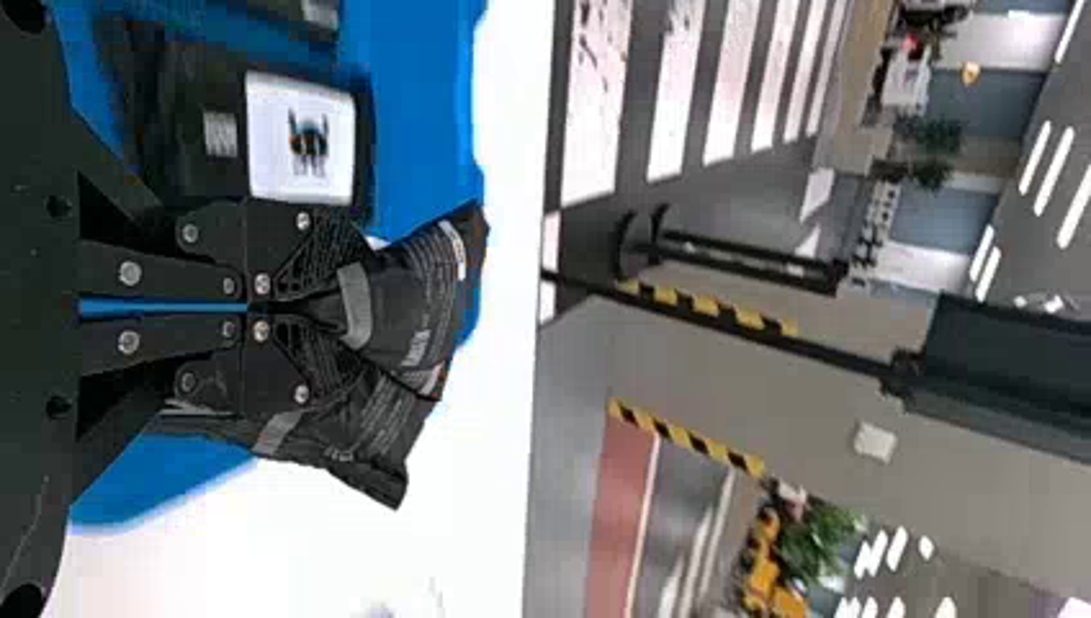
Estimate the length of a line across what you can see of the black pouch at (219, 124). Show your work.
Physical span ≈ 12.9 cm
Endpoints: (119, 105), (372, 155)
Apparent span = √((372 − 119)² + (155 − 105)²) = 258 px
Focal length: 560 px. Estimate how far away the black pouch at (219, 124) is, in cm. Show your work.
Depth = focal length × physical span ÷ apparent span = 560 × 12.9 ÷ 258 = 28.0 cm
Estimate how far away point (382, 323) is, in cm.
19.9
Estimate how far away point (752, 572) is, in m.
8.939
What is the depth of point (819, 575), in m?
9.196
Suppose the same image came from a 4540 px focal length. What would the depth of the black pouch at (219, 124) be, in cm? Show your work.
Depth = focal length × physical span ÷ apparent span = 4540 × 12.9 ÷ 258 = 227.0 cm
